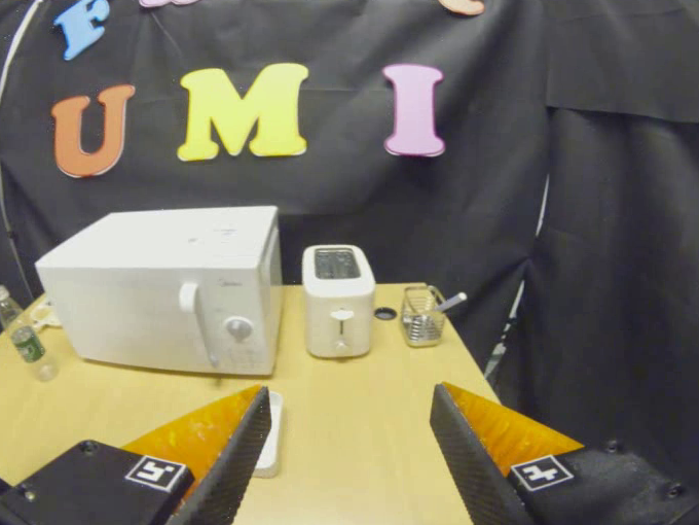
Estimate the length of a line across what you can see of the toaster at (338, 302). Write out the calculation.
Actual span ~ 11.3 cm
Opposite edges: (305, 302), (372, 302)
Apparent span = 372 - 305 = 67 px
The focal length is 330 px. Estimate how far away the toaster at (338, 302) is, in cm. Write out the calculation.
Distance = focal length * actual span / apparent span = 330 * 11.3 / 67 = 55.7 cm
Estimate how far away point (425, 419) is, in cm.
44.9
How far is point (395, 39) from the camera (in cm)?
71.1
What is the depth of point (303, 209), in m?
0.895
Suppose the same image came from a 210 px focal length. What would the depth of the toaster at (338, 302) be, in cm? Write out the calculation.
Distance = focal length * actual span / apparent span = 210 * 11.3 / 67 = 35.4 cm
